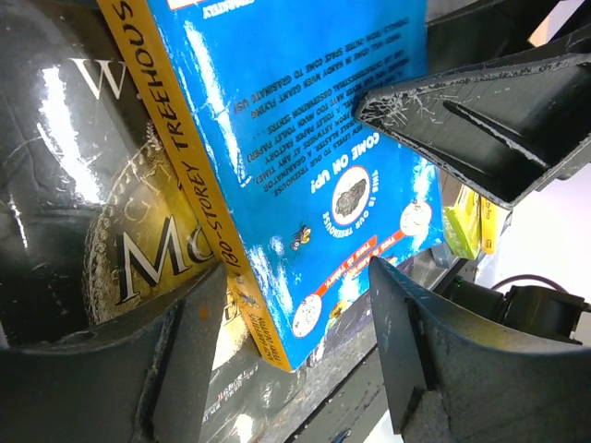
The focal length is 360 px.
(1) Give the pixel coordinates of the black-and-gold book. (Use "skip" if it's out of view.)
Solution: (112, 232)
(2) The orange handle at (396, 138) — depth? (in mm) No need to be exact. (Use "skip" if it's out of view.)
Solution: skip
(3) Tell me the distance from the camera to pixel (145, 156). (in mm) No need to be exact.
Solution: Around 113 mm.
